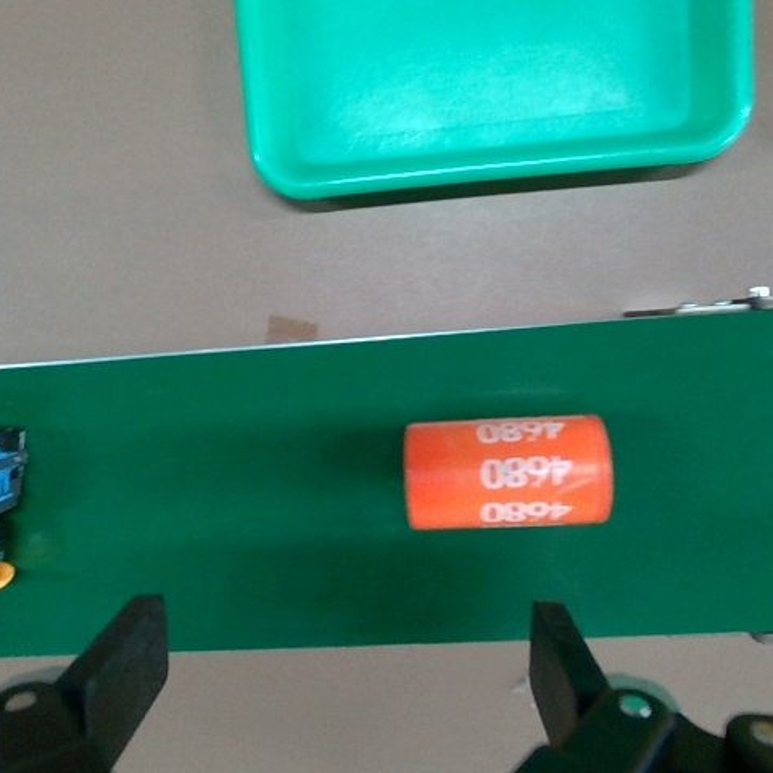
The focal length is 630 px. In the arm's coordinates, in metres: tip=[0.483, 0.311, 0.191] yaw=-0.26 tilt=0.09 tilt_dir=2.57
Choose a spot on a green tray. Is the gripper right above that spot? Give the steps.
Green tray: pixel (382, 95)
Where the gripper would land: (393, 492)
Offset right in the picture ≈ -0.008 m
Offset up in the picture ≈ 0.204 m
Picture right, in the arm's axes = (cos(yaw), sin(yaw)) = (cos(-0.26), sin(-0.26)) = (0.966, -0.257)
Picture up, in the arm's axes = (-sin(yaw), cos(yaw)) = (0.257, 0.966)
Move = offset right × picture right + offset up × picture up = -0.008 × (0.966, -0.257) + 0.204 × (0.257, 0.966) = (0.045, 0.199) m
Target = tip + move = (0.483, 0.311) + (0.045, 0.199) = (0.528, 0.510) m
Length of the move = √(0.045² + 0.199²) = 0.204 m
Lined up (within 0.02 m)? 0.204 ≥ 0.02, so no
